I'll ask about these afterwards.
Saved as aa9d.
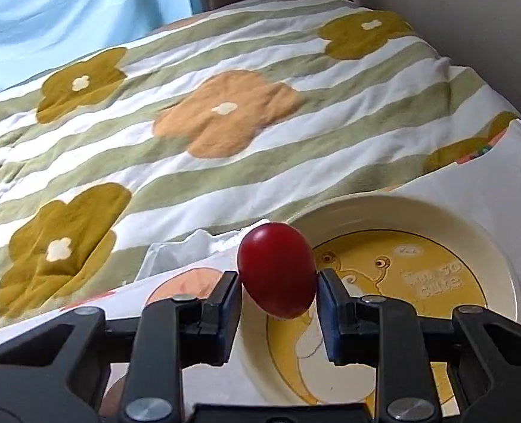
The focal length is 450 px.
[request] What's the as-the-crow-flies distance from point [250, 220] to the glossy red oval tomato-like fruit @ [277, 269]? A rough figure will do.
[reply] They're about 53 cm apart.
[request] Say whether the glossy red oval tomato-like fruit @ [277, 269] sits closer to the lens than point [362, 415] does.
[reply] no
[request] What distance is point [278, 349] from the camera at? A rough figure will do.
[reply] 31 cm.
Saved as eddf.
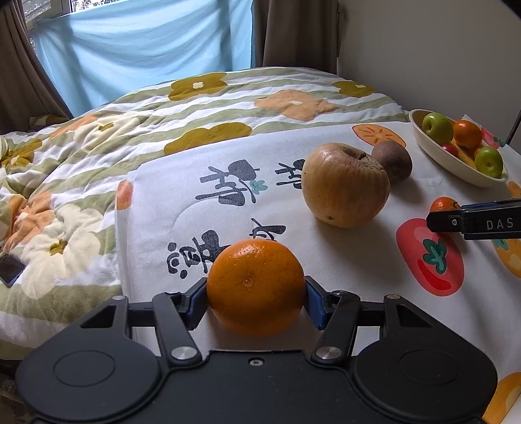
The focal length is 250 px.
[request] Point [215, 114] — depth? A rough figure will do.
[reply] I'd estimate 76 cm.
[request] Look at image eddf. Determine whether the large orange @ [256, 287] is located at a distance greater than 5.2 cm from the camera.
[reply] yes
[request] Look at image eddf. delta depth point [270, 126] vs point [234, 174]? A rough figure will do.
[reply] It's 45 cm deeper.
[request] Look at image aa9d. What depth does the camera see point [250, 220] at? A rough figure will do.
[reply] Its depth is about 67 cm.
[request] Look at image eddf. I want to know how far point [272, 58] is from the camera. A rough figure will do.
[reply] About 130 cm.
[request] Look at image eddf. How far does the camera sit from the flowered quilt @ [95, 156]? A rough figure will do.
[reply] 66 cm or so.
